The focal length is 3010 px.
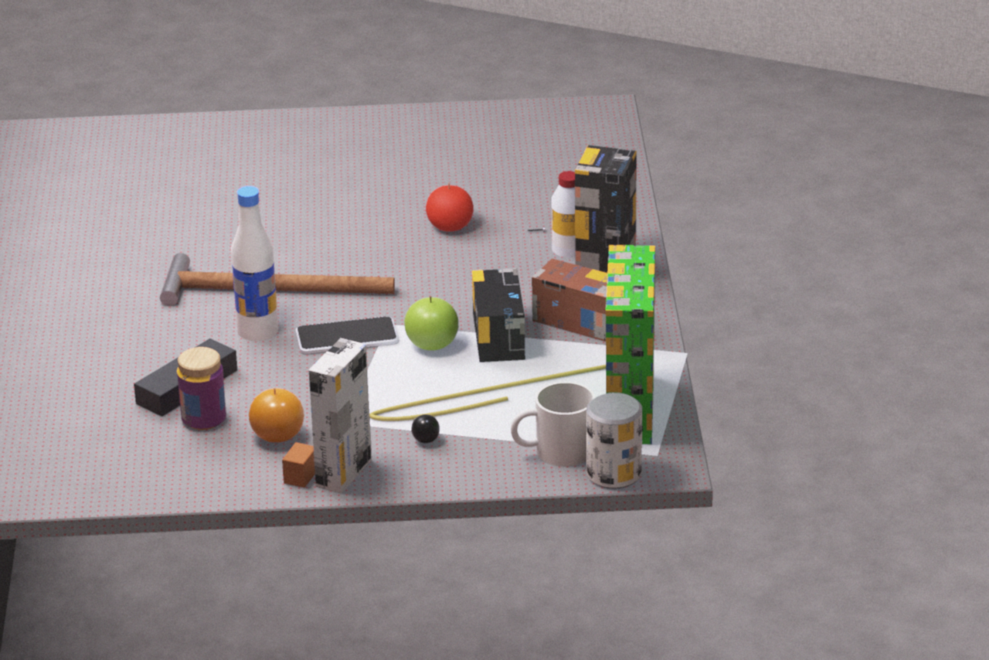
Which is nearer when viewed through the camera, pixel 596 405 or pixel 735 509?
pixel 596 405

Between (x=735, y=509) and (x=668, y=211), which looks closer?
(x=735, y=509)

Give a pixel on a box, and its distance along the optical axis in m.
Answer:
(498, 315), 4.249 m

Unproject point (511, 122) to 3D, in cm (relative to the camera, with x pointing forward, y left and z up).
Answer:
(490.2, -2.7, 33.8)

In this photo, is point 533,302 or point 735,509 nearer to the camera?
point 533,302

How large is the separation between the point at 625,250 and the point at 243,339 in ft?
1.97

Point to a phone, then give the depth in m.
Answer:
[347,330], 4.353 m

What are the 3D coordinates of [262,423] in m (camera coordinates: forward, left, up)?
(4.088, 0.316, -0.128)

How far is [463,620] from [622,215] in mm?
796

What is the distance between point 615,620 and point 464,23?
85.45 inches

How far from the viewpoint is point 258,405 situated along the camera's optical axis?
4094 millimetres

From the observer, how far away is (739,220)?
5.87 meters

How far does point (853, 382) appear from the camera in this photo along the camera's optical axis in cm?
537.3

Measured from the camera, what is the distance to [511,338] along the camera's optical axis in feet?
14.01

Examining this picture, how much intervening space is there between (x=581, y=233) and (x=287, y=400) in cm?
57.3

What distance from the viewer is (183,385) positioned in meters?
4.12

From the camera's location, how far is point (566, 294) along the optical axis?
4.32 m

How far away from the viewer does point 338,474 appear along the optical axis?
400.5 cm

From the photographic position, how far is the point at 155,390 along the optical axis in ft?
13.71
